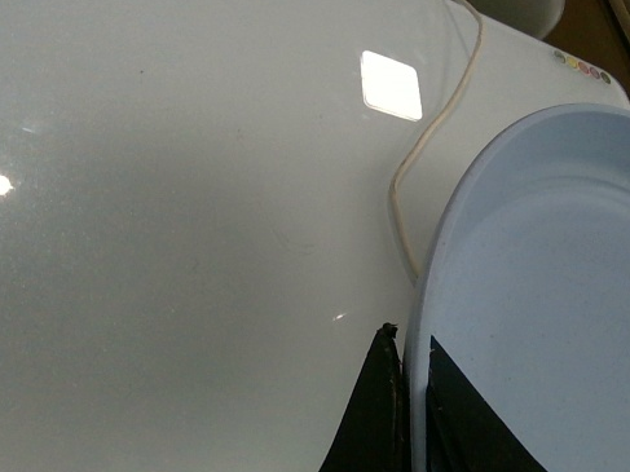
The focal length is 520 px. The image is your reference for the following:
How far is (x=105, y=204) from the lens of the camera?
1.156 ft

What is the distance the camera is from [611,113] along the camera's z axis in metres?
0.141

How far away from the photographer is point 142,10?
1.438ft

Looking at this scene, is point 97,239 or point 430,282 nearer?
point 430,282

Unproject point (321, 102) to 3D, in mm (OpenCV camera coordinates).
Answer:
(7, -126, 487)

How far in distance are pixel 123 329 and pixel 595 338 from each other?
0.892 ft

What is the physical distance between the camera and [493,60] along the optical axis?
66.1cm

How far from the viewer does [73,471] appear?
0.943 ft

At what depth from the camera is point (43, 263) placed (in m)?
0.321

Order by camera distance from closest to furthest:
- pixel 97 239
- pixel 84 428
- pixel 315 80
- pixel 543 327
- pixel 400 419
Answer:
1. pixel 400 419
2. pixel 543 327
3. pixel 84 428
4. pixel 97 239
5. pixel 315 80

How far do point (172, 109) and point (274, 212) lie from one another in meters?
0.115

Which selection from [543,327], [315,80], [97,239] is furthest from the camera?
[315,80]

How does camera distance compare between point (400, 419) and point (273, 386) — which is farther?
point (273, 386)

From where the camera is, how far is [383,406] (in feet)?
0.251

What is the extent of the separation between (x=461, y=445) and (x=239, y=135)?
0.385 metres

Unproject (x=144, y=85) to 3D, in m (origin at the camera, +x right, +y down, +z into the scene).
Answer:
(-0.133, -0.118, 0.407)

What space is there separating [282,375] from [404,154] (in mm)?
255

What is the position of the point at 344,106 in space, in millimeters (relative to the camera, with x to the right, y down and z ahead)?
(29, -126, 498)

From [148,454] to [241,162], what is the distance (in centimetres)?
22.0

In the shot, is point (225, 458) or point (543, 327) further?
point (225, 458)

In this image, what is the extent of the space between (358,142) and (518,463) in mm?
437

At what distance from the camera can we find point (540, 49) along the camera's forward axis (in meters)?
0.731

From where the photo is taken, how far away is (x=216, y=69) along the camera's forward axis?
447mm
